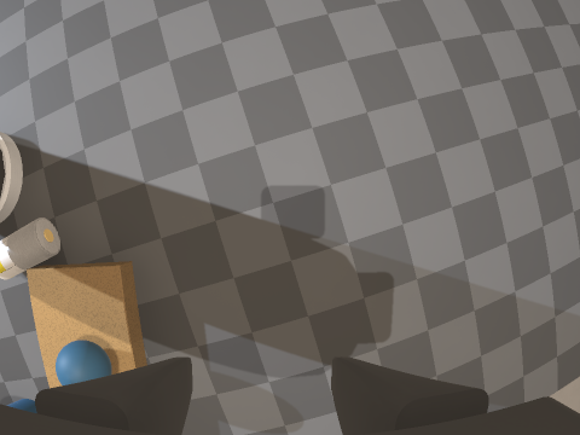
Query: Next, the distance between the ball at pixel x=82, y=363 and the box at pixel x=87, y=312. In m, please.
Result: About 0.047 metres apart.
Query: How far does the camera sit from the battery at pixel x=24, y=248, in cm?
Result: Estimated at 23.1 centimetres.
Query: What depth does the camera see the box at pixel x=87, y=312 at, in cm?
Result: The depth is 24.2 centimetres.
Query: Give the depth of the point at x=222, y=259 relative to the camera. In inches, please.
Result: Maybe 10.6 inches.
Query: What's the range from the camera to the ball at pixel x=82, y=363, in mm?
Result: It's 206 millimetres away.
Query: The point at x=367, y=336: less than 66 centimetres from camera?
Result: yes
